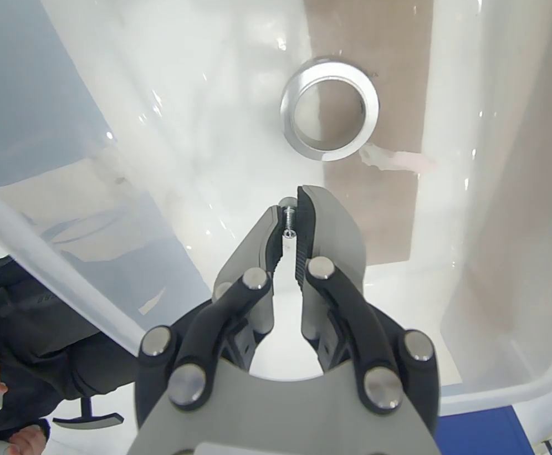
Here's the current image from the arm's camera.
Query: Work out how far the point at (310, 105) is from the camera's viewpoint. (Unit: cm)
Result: ~13.7 centimetres
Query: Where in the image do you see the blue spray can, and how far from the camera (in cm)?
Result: Not in view
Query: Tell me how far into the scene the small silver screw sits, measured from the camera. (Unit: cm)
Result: ~12.5 centimetres
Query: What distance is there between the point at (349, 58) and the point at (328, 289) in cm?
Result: ~11.2 centimetres
